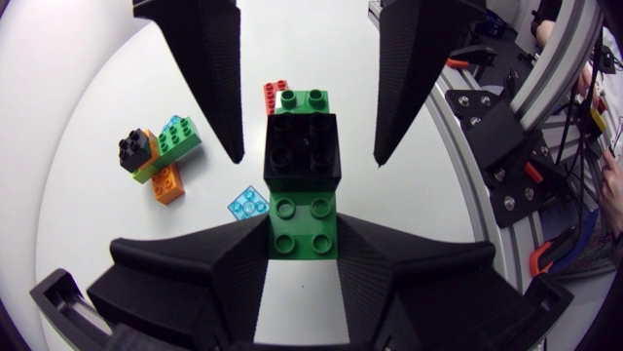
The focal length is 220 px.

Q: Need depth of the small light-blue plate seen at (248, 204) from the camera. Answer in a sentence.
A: The distance from the camera to the small light-blue plate seen at (248, 204) is 19.0 cm.
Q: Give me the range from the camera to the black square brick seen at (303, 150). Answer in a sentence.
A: By my estimate, the black square brick seen at (303, 150) is 9.8 cm from the camera.
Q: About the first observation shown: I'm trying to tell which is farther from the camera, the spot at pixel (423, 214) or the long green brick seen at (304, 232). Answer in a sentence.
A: As for the spot at pixel (423, 214) and the long green brick seen at (304, 232), the farther away is the spot at pixel (423, 214).
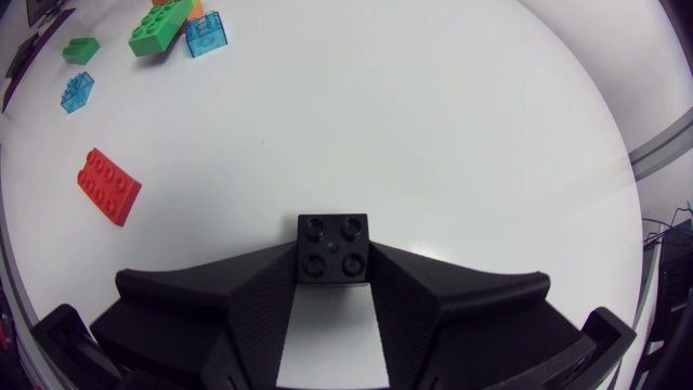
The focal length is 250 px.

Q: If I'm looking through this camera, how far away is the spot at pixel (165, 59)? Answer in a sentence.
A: The estimated depth of the spot at pixel (165, 59) from the camera is 15.3 cm.
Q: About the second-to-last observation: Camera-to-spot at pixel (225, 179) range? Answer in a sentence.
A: The depth of the spot at pixel (225, 179) is 22.7 cm.
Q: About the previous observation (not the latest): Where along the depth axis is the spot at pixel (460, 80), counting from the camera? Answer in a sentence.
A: Looking through the camera, the spot at pixel (460, 80) is about 21.3 cm away.
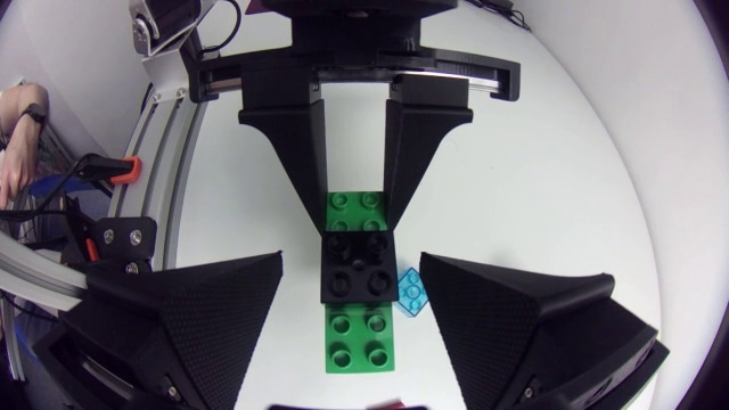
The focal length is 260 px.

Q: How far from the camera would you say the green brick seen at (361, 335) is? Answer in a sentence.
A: Looking through the camera, the green brick seen at (361, 335) is about 10.3 cm away.
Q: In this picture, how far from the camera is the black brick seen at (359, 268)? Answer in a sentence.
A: The black brick seen at (359, 268) lies at roughly 10.3 cm from the camera.
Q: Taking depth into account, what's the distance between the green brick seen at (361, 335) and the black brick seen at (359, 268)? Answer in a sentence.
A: The segment joining the green brick seen at (361, 335) and the black brick seen at (359, 268) has a length of 3.3 cm.
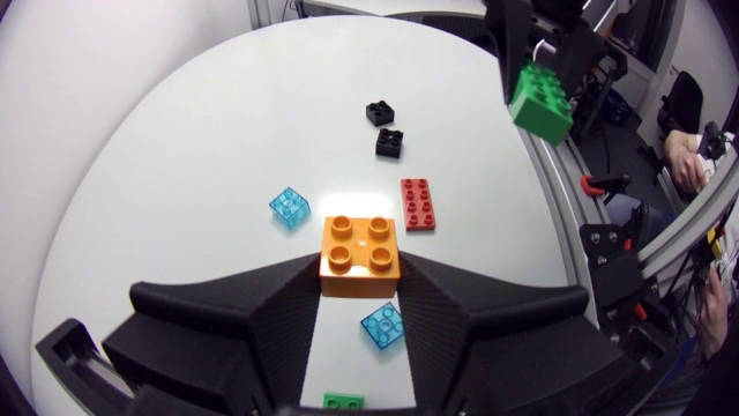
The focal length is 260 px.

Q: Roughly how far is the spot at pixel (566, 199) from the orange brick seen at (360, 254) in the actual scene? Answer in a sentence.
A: Measured point to point, the spot at pixel (566, 199) and the orange brick seen at (360, 254) are 28.5 cm apart.
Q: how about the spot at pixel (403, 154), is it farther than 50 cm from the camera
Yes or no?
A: no
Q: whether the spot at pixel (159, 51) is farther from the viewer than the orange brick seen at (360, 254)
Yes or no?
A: yes
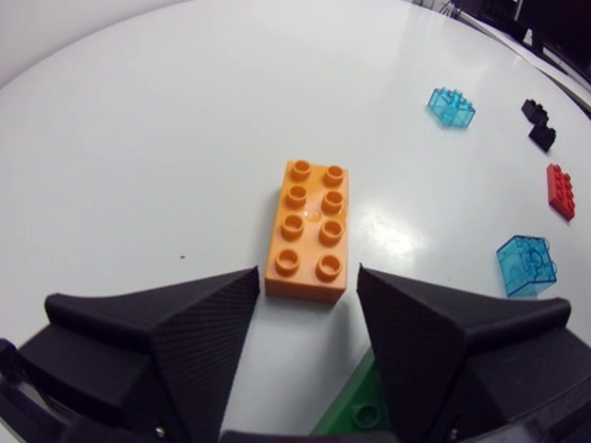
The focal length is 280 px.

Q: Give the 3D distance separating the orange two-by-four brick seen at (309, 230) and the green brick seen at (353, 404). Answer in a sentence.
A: The distance of the orange two-by-four brick seen at (309, 230) from the green brick seen at (353, 404) is about 7.1 cm.
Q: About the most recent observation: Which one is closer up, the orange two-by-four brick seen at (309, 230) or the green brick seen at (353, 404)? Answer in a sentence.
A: Between the orange two-by-four brick seen at (309, 230) and the green brick seen at (353, 404), the one that comes first in depth is the green brick.
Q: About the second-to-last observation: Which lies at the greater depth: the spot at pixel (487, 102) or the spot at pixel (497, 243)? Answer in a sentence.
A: Comparing the spot at pixel (487, 102) with the spot at pixel (497, 243), the object at greater depth is the spot at pixel (487, 102).
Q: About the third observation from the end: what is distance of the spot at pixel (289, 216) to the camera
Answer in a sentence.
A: Looking through the camera, the spot at pixel (289, 216) is about 23.7 cm away.
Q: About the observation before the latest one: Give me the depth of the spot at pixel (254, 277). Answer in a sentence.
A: Looking through the camera, the spot at pixel (254, 277) is about 6.5 cm away.
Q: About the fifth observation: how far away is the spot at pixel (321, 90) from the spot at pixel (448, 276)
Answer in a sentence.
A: Measured in 3D, the distance from the spot at pixel (448, 276) to the spot at pixel (321, 90) is 17.2 cm.
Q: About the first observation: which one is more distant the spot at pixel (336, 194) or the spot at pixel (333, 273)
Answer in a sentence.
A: From the camera's viewpoint, the farther of the spot at pixel (336, 194) and the spot at pixel (333, 273) is the spot at pixel (336, 194).
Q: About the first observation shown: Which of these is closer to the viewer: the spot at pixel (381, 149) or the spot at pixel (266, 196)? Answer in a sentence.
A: For the spot at pixel (381, 149) versus the spot at pixel (266, 196), closer to the camera is the spot at pixel (381, 149).
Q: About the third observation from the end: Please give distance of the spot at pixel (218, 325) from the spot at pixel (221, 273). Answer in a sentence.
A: In the real scene, the spot at pixel (218, 325) and the spot at pixel (221, 273) are separated by 1.6 cm, point to point.
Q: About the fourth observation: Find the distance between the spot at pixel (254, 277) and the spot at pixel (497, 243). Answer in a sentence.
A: In the real scene, the spot at pixel (254, 277) and the spot at pixel (497, 243) are separated by 26.5 cm, point to point.
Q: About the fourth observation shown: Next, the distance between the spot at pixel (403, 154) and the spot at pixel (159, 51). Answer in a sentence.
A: Measured in 3D, the distance from the spot at pixel (403, 154) to the spot at pixel (159, 51) is 77.5 cm.
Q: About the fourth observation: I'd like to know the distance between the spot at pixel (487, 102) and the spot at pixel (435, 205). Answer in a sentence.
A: From the spot at pixel (487, 102) to the spot at pixel (435, 205) it is 26.6 cm.
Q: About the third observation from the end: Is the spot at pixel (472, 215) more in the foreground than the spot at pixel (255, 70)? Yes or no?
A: no
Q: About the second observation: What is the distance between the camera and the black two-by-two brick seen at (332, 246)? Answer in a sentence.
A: Measured from the camera, the black two-by-two brick seen at (332, 246) is 10.5 cm away.
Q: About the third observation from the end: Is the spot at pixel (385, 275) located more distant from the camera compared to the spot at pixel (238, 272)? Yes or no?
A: yes
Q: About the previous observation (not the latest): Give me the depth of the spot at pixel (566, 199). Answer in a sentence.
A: The image puts the spot at pixel (566, 199) at a depth of 24.2 cm.
